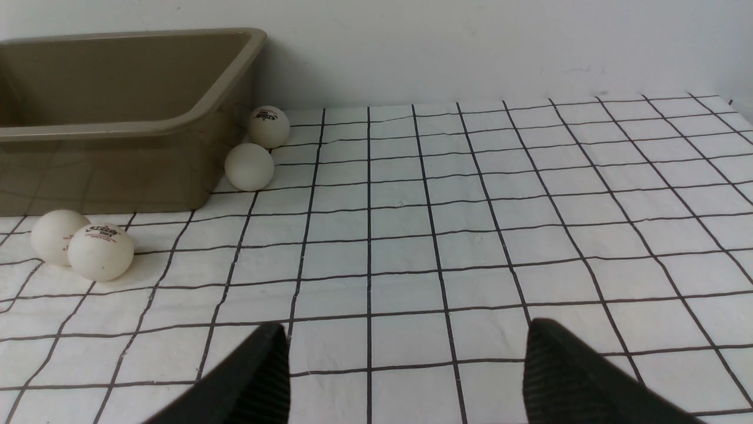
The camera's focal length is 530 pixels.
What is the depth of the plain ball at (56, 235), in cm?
36.0
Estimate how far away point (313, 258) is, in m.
0.380
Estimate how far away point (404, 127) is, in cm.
54.3
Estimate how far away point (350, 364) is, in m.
0.302
